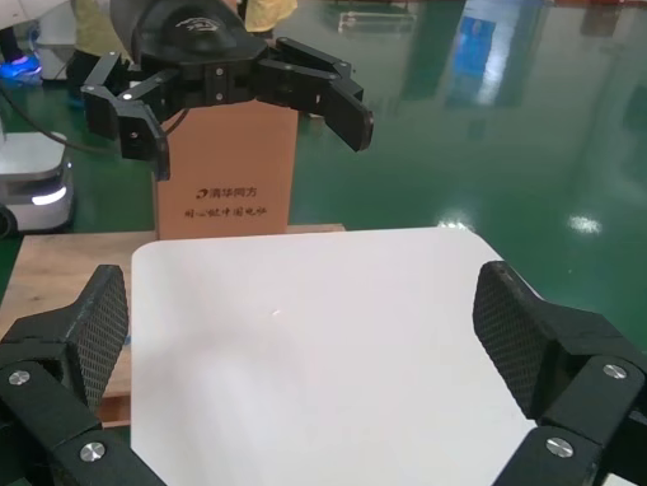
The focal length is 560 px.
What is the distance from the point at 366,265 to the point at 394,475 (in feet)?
1.211

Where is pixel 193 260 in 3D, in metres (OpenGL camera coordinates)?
(-0.205, -0.027, -0.857)

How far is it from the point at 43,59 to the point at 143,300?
4127mm

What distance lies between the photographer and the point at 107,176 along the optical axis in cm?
271.1

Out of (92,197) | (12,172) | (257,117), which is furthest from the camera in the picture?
(92,197)

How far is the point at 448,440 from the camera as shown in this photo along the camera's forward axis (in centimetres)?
60.4

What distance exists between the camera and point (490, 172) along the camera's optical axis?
10.456ft

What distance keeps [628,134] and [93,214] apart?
10.927 ft

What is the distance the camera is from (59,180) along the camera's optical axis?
7.176 feet

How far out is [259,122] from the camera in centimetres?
154.7

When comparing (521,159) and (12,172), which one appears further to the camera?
(521,159)

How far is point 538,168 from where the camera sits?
3256 millimetres

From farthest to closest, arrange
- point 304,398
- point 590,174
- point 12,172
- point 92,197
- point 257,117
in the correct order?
point 590,174
point 92,197
point 12,172
point 257,117
point 304,398

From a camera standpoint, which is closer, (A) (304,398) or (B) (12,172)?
(A) (304,398)

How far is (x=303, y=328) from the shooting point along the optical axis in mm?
741

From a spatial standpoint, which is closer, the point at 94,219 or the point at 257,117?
the point at 257,117

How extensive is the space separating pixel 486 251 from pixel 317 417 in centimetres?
44.8

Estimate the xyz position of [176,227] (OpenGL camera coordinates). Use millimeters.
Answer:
(-458, 49, -1678)

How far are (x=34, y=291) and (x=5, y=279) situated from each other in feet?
1.026

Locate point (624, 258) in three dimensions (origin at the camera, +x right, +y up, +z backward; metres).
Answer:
(1.287, -0.069, -2.510)

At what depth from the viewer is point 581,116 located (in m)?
4.007

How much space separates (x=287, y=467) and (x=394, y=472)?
4.24 inches

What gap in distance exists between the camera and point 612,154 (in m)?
3.459
